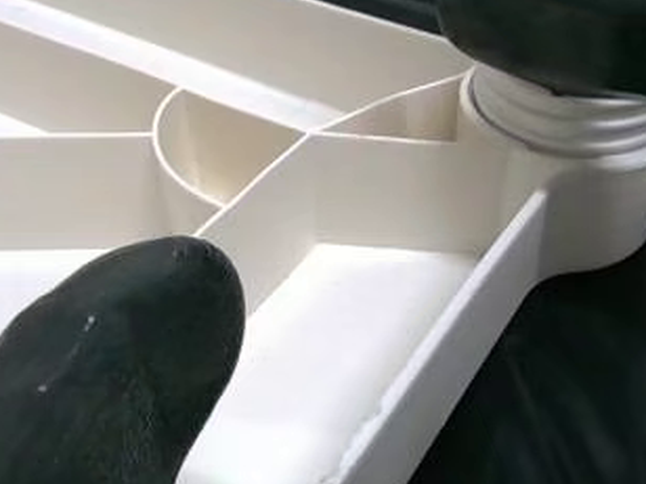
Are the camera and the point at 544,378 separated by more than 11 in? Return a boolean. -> False
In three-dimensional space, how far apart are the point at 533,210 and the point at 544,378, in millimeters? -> 37 mm.
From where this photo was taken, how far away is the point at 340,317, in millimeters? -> 194 mm.
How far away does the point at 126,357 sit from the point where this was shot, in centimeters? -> 7.6 cm.
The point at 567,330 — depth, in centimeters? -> 19.4 cm.
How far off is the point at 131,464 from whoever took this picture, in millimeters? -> 73 mm.
